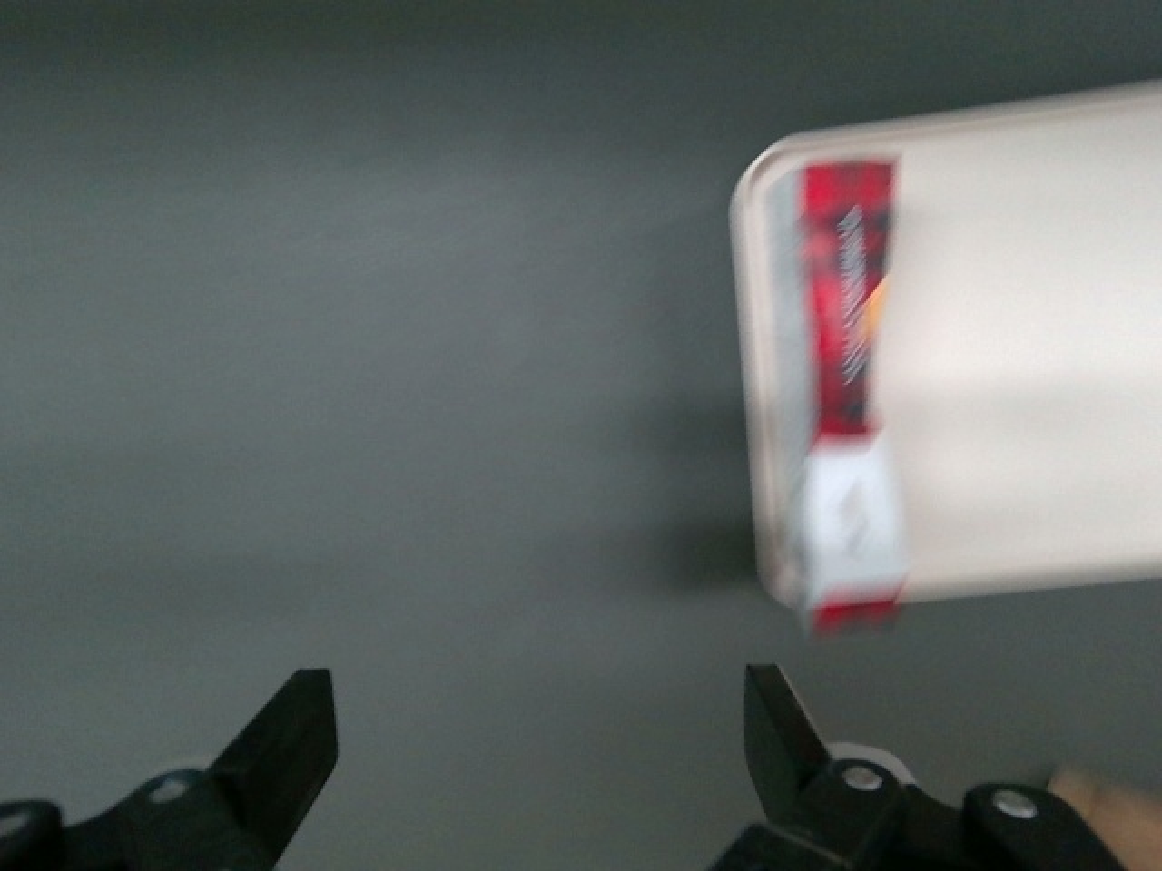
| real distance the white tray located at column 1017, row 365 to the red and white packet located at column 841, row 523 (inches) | 6.0 |
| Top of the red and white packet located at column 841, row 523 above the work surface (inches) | 3.0 |
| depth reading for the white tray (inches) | 16.2 |
